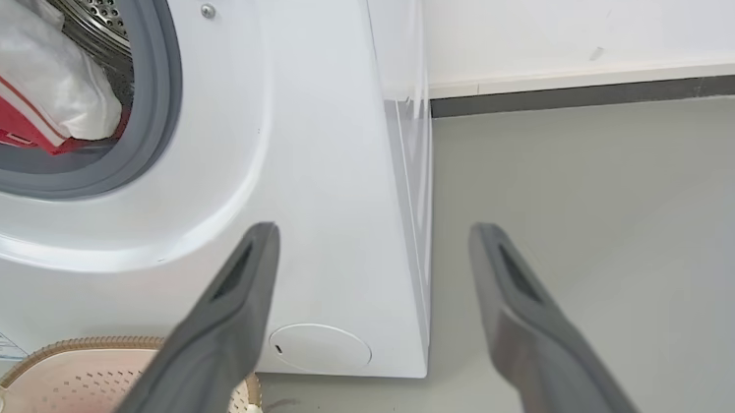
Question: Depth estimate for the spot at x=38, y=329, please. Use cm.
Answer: 57.9 centimetres.

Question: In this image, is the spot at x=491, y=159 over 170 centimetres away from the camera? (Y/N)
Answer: N.

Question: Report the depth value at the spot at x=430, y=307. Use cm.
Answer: 60.3 centimetres.

